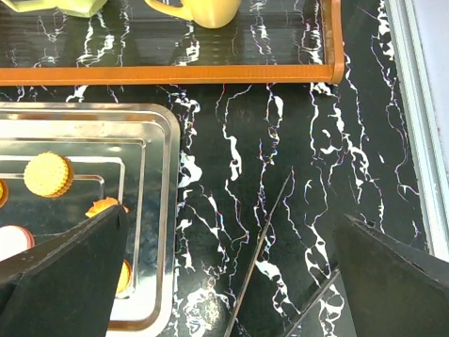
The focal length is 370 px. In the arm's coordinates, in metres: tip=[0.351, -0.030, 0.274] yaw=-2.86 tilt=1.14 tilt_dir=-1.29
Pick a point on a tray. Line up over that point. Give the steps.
Tray: at (161, 227)
Going straight down, the gripper lands at: (229, 256)
Gap right in the picture ≈ -0.075 m
Gap up in the picture ≈ 0.031 m
Picture right, in the arm's axes = (cos(yaw), sin(yaw)) = (cos(-2.86), sin(-2.86)) = (-0.961, -0.278)
Picture up, in the arm's axes = (-sin(yaw), cos(yaw)) = (0.278, -0.961)
Move = gap right × picture right + gap up × picture up = -0.075 × (-0.961, -0.278) + 0.031 × (0.278, -0.961) = (0.081, -0.009) m
New position = tip + move = (0.351, -0.030) + (0.081, -0.009) = (0.432, -0.039) m
Length of the move = √(0.081² + (-0.009)²) = 0.081 m
Lined up before the move (within 0.02 m)? 0.081 ≥ 0.02, so no
